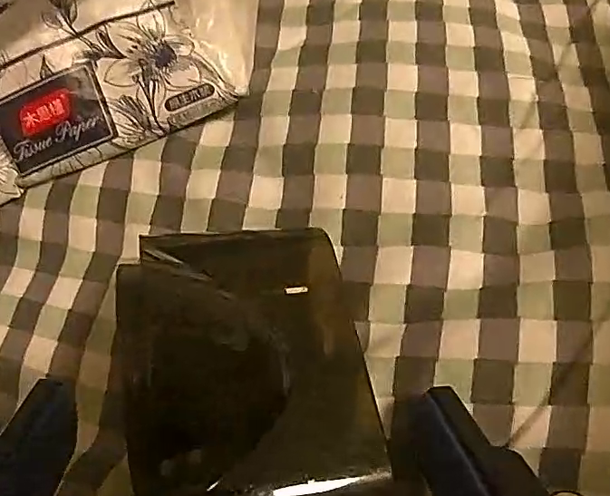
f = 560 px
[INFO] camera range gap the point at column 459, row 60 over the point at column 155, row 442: 8cm.
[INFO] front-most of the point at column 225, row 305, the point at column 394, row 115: The point at column 225, row 305.
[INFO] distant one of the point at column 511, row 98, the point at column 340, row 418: The point at column 511, row 98.
